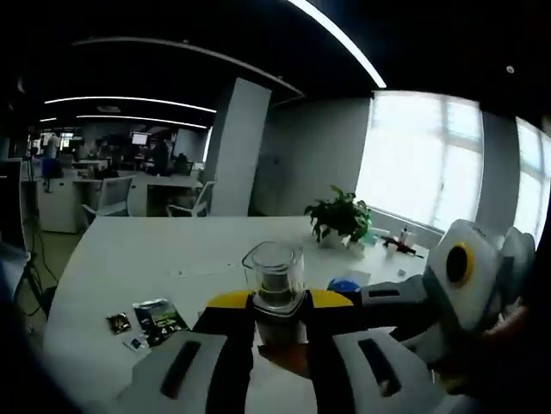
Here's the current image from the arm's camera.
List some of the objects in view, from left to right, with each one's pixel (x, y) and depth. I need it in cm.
- computer monitor: [139, 138], 358.9 cm
- white office chair: [201, 204], 195.9 cm
- blue round object: [337, 284], 56.8 cm
- green potted plant: [338, 218], 98.8 cm

